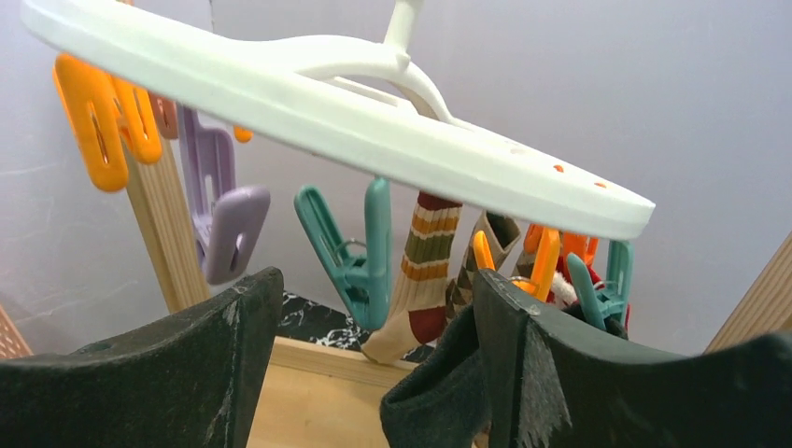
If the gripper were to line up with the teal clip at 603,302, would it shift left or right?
Right
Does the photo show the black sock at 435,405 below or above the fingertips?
Below
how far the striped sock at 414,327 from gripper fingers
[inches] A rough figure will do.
~14 in
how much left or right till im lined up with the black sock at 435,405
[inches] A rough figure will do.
Right by 1 in
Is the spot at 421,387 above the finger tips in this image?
No
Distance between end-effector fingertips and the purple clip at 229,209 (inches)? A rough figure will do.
~2 in
